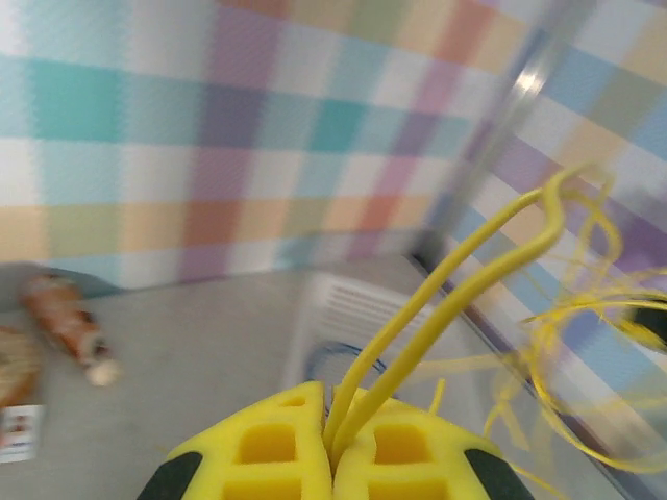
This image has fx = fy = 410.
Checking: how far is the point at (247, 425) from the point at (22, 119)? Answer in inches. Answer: 19.6 inches
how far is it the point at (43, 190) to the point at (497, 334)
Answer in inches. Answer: 33.9 inches
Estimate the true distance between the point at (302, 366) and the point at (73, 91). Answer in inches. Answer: 17.5 inches
